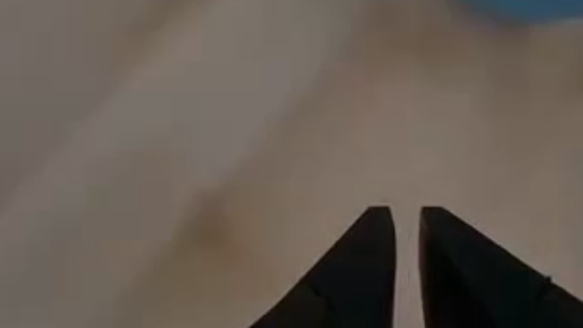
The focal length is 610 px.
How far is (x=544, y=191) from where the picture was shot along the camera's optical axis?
0.790 feet

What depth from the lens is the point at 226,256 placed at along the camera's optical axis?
0.703 feet

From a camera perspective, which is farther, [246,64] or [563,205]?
[563,205]

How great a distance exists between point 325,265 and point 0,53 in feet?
0.529

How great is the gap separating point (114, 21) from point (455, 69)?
0.127m

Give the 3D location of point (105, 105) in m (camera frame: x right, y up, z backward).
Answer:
(-0.061, 0.020, -0.206)

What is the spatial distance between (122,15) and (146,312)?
0.099 metres

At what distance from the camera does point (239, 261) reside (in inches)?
8.48

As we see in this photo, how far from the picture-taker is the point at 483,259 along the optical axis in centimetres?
8.0

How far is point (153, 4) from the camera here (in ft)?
0.685

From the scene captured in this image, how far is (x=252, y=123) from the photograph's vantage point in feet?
0.707

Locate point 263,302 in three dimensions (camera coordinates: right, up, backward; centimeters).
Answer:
(-0.9, -4.9, -21.8)

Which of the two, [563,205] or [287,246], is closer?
[287,246]

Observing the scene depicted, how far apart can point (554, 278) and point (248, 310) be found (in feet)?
0.411

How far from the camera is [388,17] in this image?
0.227 meters

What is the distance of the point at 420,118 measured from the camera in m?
0.229

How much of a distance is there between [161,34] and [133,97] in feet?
0.077

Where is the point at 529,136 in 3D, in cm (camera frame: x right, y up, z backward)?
(9.8, 1.1, -24.0)

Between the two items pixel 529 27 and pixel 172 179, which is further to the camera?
pixel 529 27

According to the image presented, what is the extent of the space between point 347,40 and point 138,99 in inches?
3.05

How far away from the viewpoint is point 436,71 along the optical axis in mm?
230
